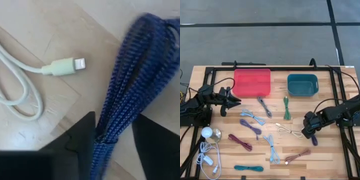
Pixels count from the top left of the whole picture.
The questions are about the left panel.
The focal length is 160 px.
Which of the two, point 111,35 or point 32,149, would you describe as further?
point 32,149

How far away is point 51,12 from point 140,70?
0.064 metres

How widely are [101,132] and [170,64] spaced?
0.055 meters

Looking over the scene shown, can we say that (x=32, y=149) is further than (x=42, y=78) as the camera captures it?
Yes

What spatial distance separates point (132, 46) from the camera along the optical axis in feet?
0.279

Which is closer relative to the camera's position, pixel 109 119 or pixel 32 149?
pixel 109 119

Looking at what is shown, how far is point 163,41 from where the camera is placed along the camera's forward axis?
8.0 cm

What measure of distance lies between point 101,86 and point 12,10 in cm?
7.5

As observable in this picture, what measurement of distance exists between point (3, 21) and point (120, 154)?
0.121m

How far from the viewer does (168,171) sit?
0.060 meters

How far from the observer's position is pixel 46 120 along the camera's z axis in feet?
0.409

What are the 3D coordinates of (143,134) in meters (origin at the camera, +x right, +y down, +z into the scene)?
(0.028, 0.023, 0.083)

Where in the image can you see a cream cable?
[4, 79]

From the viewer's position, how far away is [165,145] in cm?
6.2

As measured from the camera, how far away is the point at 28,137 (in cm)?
13.4

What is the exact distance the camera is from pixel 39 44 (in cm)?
10.8

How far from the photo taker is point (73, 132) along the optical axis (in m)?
0.075

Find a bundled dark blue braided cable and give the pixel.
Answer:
[139,70]

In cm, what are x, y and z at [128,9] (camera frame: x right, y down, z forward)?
(2.1, -4.4, 8.8)
